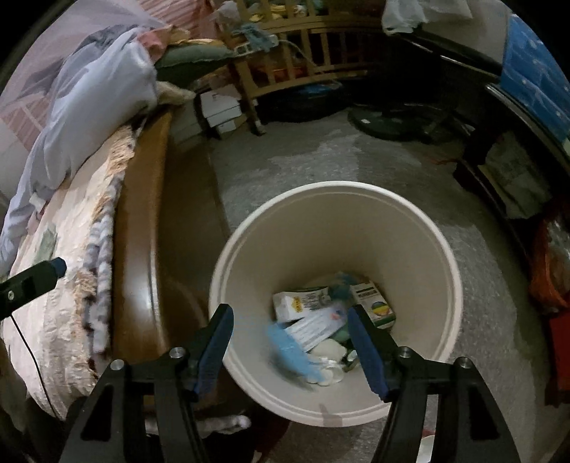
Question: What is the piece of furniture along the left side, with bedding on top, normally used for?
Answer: It is normally used for sleeping or resting on.

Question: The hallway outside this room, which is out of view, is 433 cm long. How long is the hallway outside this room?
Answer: 433 cm

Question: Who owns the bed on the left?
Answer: The photo can't tell.

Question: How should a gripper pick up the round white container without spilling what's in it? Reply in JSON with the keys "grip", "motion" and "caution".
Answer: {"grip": "hold the rim firmly", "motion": "lift slowly and keep it upright", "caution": "do not tilt it or squeeze the rim too hard"}

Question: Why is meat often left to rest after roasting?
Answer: Resting helps the meat hold on to its juices when it is cut.

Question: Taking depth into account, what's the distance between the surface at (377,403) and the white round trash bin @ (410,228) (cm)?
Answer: 19.5 cm.

